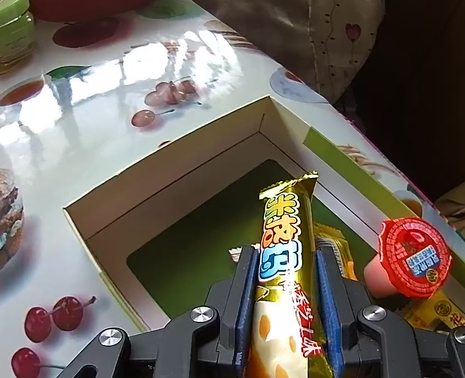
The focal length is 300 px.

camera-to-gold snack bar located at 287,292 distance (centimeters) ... 9.6
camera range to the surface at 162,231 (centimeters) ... 16.9
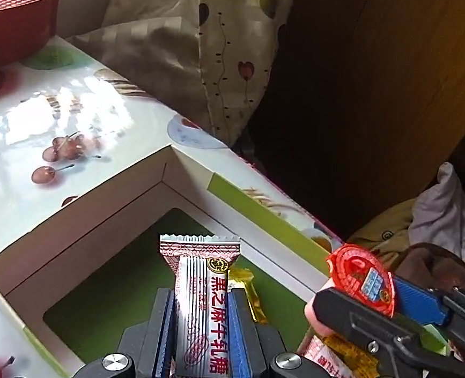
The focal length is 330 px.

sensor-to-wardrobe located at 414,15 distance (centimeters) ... 65.3
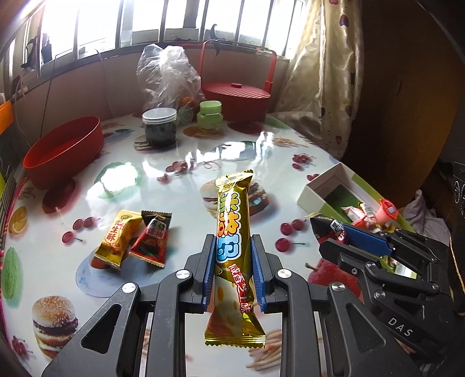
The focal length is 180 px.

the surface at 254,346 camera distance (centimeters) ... 7.0
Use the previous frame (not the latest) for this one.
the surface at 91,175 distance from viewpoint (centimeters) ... 22.5
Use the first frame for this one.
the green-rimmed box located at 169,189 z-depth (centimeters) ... 18.4
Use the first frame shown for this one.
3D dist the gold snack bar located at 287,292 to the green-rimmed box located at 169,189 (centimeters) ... 11.0
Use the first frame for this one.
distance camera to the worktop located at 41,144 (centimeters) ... 19.1
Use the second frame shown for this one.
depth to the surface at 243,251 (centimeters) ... 22.0
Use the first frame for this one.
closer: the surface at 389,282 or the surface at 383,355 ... surface at 383,355
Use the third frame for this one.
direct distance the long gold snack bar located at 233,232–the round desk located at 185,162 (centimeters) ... 21.3
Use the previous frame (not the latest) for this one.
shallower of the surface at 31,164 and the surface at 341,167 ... surface at 31,164
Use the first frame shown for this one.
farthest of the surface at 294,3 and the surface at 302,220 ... surface at 294,3
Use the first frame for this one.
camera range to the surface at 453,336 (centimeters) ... 5.7
